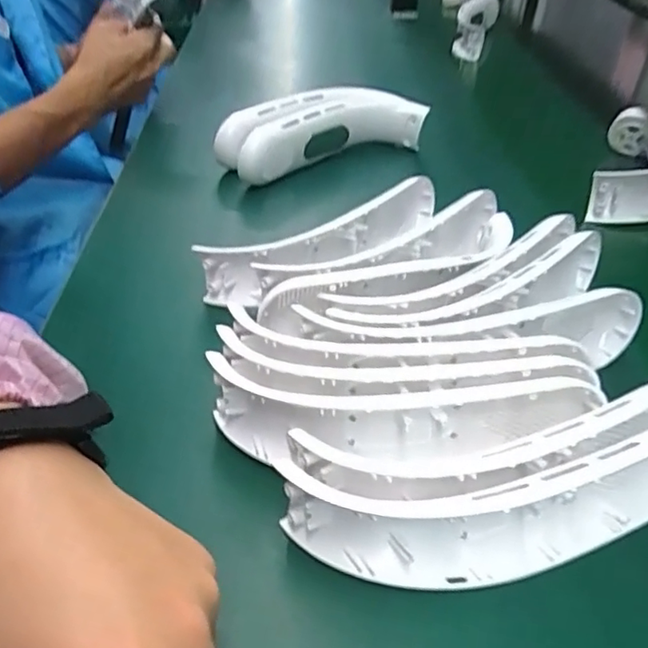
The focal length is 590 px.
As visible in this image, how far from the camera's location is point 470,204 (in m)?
0.45

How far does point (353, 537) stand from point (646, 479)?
0.489 ft

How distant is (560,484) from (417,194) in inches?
11.77

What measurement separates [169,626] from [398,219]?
387mm

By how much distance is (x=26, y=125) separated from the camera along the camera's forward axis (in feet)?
2.07

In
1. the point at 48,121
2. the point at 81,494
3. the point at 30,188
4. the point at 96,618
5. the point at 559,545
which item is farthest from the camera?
the point at 30,188

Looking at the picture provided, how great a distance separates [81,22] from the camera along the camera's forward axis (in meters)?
1.31

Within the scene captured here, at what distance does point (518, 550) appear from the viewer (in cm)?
26.5

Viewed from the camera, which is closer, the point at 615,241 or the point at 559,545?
the point at 559,545

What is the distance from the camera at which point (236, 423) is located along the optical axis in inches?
12.40

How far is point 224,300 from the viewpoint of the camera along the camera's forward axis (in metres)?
0.42

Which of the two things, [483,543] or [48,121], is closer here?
[483,543]

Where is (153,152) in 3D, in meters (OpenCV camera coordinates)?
(-0.189, -0.185, 0.668)

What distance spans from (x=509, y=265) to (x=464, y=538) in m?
0.18

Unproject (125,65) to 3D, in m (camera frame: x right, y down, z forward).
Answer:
(-0.219, -0.278, 0.675)

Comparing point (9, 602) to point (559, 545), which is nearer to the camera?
point (9, 602)

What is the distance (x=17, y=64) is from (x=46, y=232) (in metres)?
0.21

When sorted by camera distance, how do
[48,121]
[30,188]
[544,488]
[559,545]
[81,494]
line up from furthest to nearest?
[30,188]
[48,121]
[559,545]
[544,488]
[81,494]

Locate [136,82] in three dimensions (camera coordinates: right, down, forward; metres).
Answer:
(-0.217, -0.271, 0.703)

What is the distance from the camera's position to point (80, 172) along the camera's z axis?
83.8 cm

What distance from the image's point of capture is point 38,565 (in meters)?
0.16

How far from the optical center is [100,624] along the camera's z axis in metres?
0.15

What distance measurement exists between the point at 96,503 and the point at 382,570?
0.433ft
